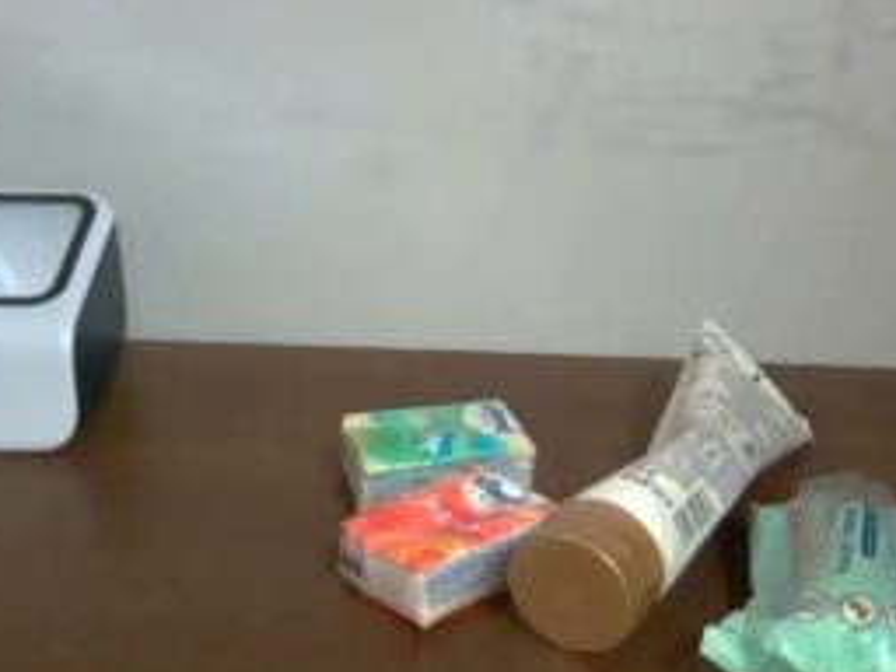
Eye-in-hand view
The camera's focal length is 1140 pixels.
Does the tan cap at (586, 565) measure narrower than 90 mm? Answer: yes
Ignoring left and right, is the teal pouch up or down from the white barcode scanner in the picture? Answer: down
Which is it in the photo: is the white barcode scanner to the left or to the right of the tan cap at (586, 565)? Answer: left
For the tan cap at (586, 565) to end up at the teal pouch, does it shift right or left? Answer: right
Vertically in the frame, which direction is the tan cap at (586, 565) from the white barcode scanner: down or up? Answer: down
